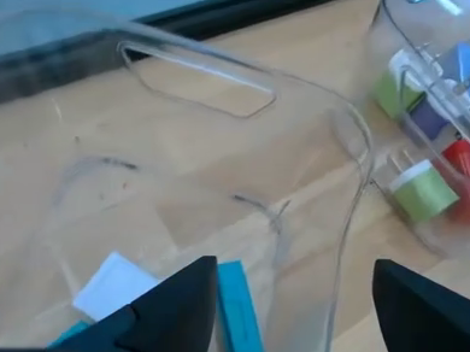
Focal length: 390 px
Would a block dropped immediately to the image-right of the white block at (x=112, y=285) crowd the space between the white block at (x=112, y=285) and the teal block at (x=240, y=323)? yes
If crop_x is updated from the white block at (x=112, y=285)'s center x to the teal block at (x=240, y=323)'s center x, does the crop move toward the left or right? right
